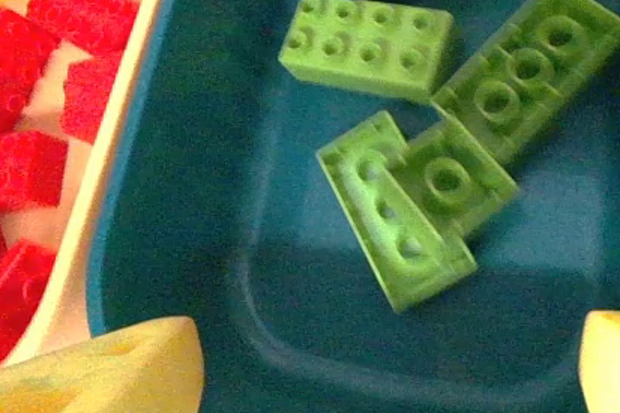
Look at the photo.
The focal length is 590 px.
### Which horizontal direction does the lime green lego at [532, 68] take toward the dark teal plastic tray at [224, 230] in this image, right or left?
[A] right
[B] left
[B]

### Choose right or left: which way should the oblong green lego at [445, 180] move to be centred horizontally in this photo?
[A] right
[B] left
[B]

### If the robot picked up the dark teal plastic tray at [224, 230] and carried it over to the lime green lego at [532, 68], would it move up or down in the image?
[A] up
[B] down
[A]

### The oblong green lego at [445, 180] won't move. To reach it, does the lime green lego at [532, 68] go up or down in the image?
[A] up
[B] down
[B]

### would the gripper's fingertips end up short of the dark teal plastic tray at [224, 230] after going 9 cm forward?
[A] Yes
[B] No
[A]

